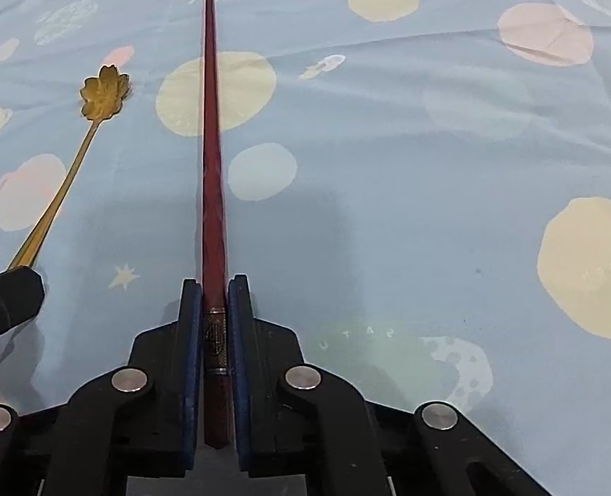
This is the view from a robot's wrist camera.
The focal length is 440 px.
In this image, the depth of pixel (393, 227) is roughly 13 centimeters.
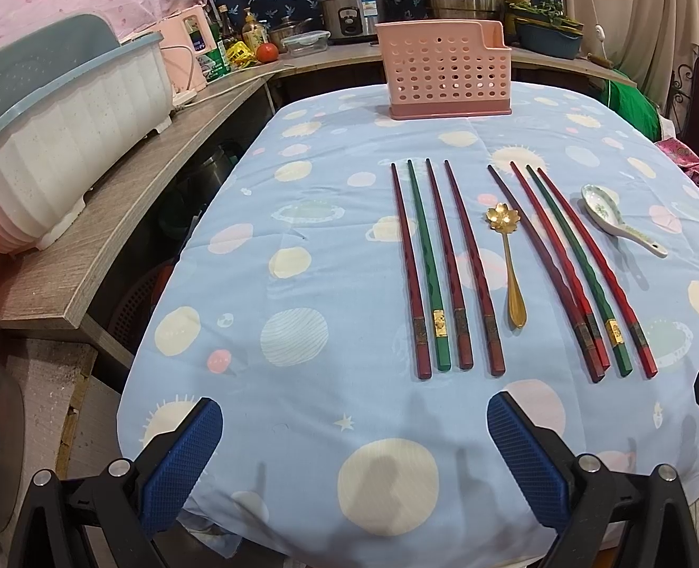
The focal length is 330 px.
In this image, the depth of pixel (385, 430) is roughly 16 centimeters.
